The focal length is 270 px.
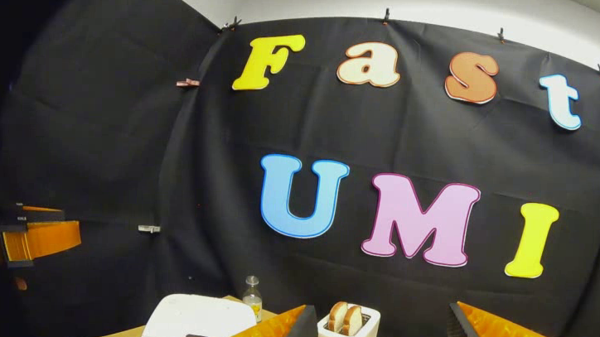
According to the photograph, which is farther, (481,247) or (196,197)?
(196,197)

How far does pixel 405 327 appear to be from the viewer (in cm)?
70.2

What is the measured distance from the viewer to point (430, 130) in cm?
79.8

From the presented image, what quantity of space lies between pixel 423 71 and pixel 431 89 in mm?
97

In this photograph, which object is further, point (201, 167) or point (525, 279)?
point (201, 167)

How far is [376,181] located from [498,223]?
43.9cm

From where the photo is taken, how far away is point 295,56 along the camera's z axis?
106.2 centimetres

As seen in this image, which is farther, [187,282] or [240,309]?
[187,282]

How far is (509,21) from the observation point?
767 millimetres

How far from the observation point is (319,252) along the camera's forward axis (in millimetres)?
873

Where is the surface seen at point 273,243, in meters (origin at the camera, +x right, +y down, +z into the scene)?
(-0.111, 0.306, 0.955)

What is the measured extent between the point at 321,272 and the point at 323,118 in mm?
618

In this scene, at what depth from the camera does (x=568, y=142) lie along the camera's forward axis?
584 millimetres

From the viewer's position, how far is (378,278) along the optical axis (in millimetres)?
777

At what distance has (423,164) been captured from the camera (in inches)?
30.99

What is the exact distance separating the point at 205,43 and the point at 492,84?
4.464 feet

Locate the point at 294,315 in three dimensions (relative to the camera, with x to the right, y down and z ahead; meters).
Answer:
(-0.009, 0.091, 0.127)

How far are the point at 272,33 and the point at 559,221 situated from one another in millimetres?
1511

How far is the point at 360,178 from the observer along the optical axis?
33.90 inches

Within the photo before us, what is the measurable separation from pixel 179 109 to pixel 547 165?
5.099 ft

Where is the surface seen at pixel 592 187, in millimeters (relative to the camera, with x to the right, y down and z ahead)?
(1021, 50, 507)
